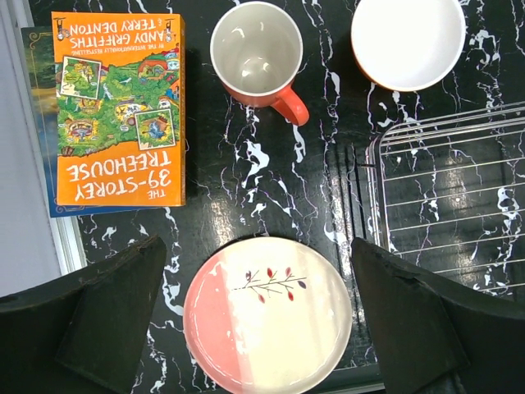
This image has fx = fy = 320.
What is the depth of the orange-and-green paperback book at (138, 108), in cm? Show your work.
Physical size ~ 13.1 cm
Edges: (58, 109), (183, 108)
Size in the image = sqrt((183 - 58)**2 + (109 - 108)**2) = 125 px
Depth = focal length * physical size / size in the image = 320 * 13.1 / 125 = 33.5 cm
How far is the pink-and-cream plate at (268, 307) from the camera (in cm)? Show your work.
Physical size ~ 20.8 cm
Edges: (184, 315), (351, 315)
Size in the image = 351 - 184 = 167 px
Depth = focal length * physical size / size in the image = 320 * 20.8 / 167 = 39.9 cm
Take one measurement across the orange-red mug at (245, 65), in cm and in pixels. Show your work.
Physical size ~ 7.8 cm
Edges: (214, 68), (301, 61)
Size in the image = sqrt((301 - 214)**2 + (68 - 61)**2) = 87 px
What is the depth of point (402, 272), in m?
0.097
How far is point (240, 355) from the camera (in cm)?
40.5
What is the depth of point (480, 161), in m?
0.391
